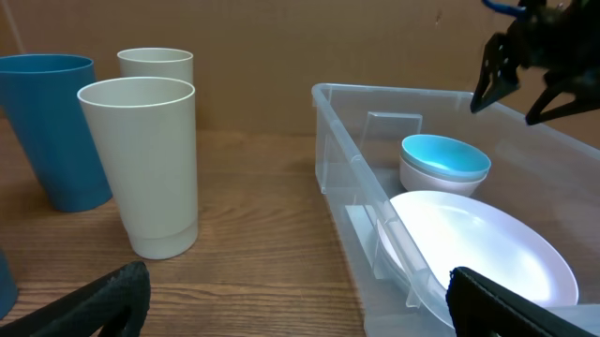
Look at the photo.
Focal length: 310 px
Q1. Pushing the pale plate at <467, 235> leftward: does that bring it nearer the image centre?
A1. Yes.

Q2. Does the part of the container at <540, 185> lie within pixel columns 0 to width / 2?
A2. No.

Q3. Is the pale plate at <467, 235> neither left of the centre nor in the exact middle of the photo?
A3. Yes.

Q4. Which direction, left or right, must x grow across the image so that the blue cup at <42, 79> gets a smaller x than the white cup at <157, 62>?
A4. Right.

Q5. To slip past the container at <540, 185> without contact, should the gripper travel along the right or left part of the frame?
A5. Left.

Q6. With only rightward moves allowed in the camera's view, which of the blue cup at <42, 79> or the white cup at <157, 62> should be moved to close the gap between them?
A6. The blue cup.

